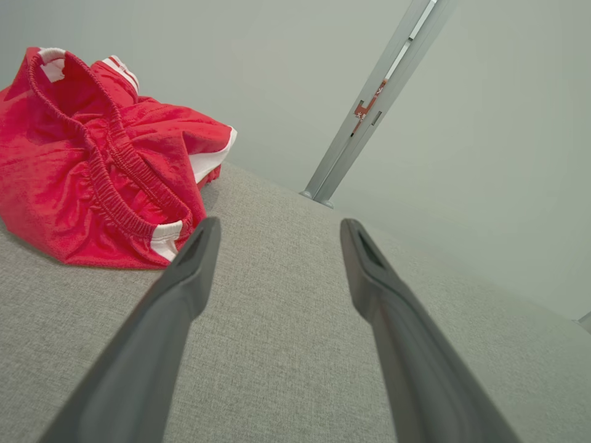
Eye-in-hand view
How far does the camera sit from the gathered elastic waistband at pixel x=116, y=166 in centimeters?
Answer:
22.9 cm from the camera.
Looking at this photo, what's the depth of the surface at x=11, y=137 in centimeters?
Answer:
I'd estimate 22.1 cm.
Which of the surface at x=136, y=224 and the surface at x=274, y=37 is at the front, depth-wise?
Answer:
Going with the surface at x=136, y=224.
How far off is the surface at x=227, y=278 from whoever took this picture in centimeters?
Answer:
That's 26.9 cm.
Of the surface at x=220, y=192 and the surface at x=151, y=106, which sits deeper in the scene?
Answer:
I think the surface at x=220, y=192.
distance from the surface at x=151, y=106 to the gathered elastic waistband at pixel x=116, y=166 in centimeters?
Answer:
I get 8.6 cm.
